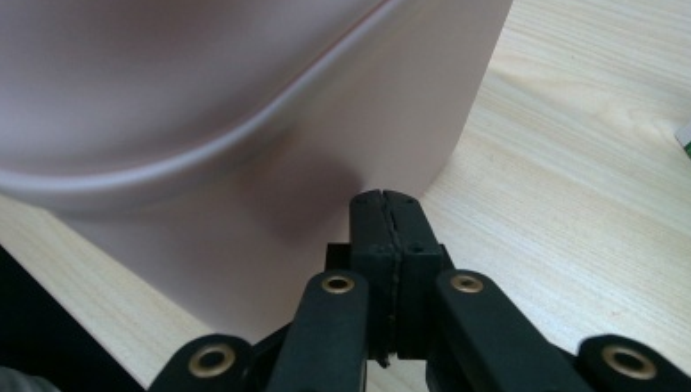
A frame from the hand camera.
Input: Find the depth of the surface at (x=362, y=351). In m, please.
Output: 0.056 m.
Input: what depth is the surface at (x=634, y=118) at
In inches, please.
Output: 8.7 in.
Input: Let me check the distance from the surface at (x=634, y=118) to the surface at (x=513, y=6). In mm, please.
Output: 119 mm.
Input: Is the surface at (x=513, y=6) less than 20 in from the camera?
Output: Yes.
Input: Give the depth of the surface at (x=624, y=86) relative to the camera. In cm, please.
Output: 23.4 cm.
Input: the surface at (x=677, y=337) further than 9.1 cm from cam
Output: Yes.
